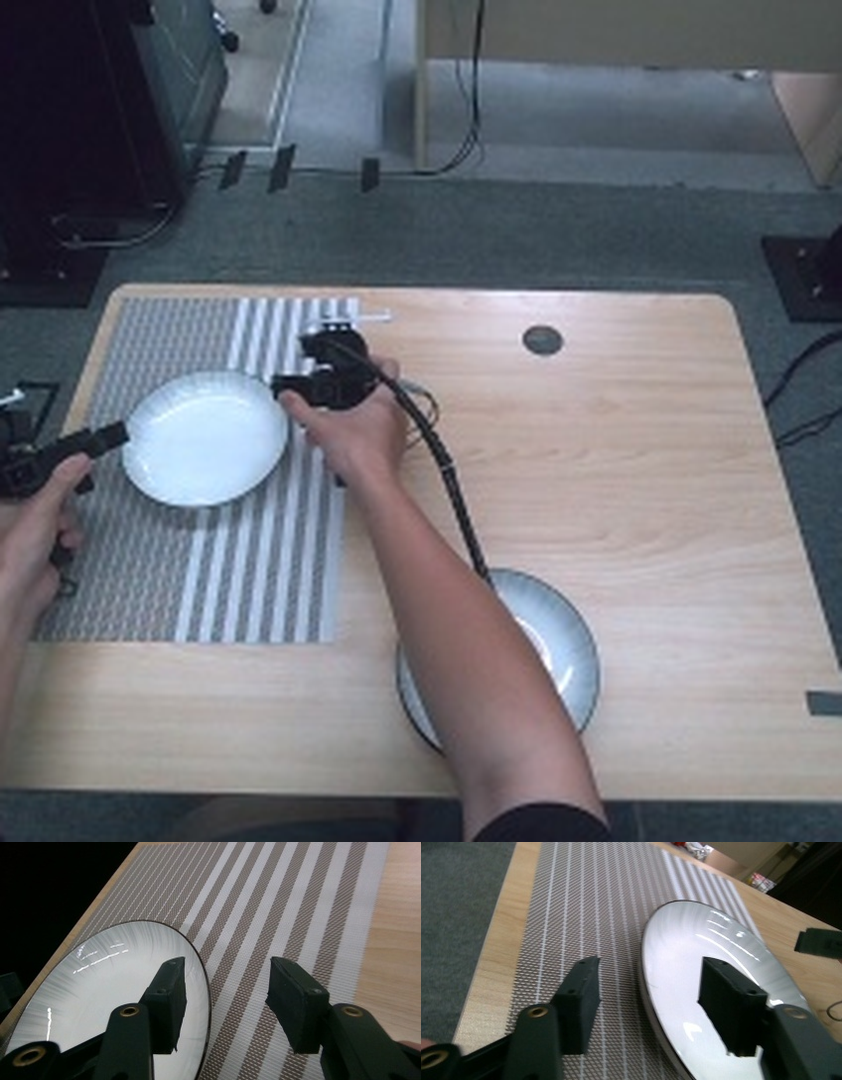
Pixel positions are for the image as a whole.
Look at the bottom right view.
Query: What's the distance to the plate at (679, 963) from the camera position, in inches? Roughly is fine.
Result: 7
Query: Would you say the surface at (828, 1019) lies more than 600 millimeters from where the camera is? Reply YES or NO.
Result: NO
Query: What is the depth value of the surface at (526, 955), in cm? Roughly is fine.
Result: 13
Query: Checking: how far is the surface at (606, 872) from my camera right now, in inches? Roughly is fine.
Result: 8
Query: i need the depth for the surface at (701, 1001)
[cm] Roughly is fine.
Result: 10
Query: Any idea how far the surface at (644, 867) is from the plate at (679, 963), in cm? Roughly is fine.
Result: 13
